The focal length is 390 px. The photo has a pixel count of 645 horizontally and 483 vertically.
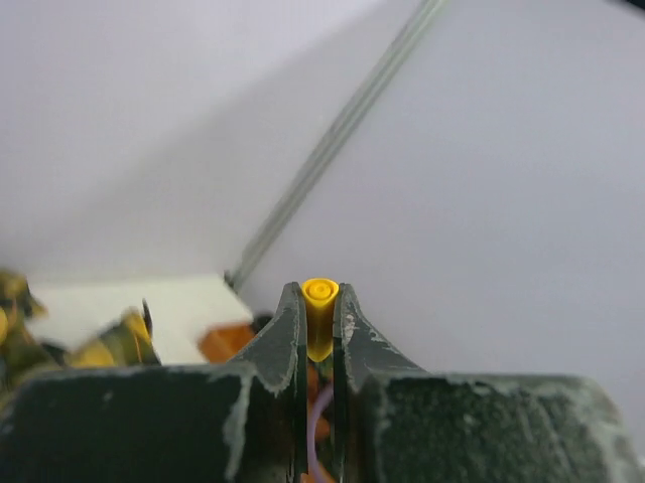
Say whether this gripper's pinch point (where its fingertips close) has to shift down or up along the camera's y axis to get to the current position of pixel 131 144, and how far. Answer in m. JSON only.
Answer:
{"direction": "up", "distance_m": 0.152}

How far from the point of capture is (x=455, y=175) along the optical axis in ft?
2.612

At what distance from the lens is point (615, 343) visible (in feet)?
2.223

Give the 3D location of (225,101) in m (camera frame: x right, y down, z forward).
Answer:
(-0.160, -0.217, 0.607)

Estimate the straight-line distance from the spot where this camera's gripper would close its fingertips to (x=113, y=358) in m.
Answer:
0.409

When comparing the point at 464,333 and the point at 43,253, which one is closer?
the point at 43,253

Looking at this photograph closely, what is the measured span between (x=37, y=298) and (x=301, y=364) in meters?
0.633

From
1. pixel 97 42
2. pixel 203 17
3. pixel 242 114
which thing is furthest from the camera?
pixel 242 114

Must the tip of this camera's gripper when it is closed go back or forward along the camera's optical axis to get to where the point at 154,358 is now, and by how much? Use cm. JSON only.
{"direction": "forward", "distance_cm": 35.7}

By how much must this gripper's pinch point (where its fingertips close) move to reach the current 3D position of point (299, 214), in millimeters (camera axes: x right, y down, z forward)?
(-66, -81, 792)

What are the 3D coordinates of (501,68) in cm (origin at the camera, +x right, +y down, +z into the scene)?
(33.9, -33.7, 76.4)

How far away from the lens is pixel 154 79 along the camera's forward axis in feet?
1.635

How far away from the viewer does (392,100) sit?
2.796ft

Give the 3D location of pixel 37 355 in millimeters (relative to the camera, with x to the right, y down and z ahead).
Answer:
(-302, 120, 404)

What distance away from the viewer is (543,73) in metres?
0.732

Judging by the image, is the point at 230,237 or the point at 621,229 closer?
the point at 621,229

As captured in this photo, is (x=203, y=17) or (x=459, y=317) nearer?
(x=203, y=17)

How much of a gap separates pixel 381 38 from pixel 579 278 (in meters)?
0.594

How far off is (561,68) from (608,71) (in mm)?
73

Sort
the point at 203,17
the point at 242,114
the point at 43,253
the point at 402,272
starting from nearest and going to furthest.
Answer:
the point at 203,17, the point at 43,253, the point at 242,114, the point at 402,272

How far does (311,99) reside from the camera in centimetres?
76.2

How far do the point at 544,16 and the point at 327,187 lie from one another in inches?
21.29

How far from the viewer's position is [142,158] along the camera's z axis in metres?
0.568

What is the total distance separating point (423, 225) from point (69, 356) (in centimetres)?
64.2

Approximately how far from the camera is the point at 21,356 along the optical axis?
0.386 meters

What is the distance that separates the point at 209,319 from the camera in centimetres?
78.7

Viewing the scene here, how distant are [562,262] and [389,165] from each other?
385 millimetres
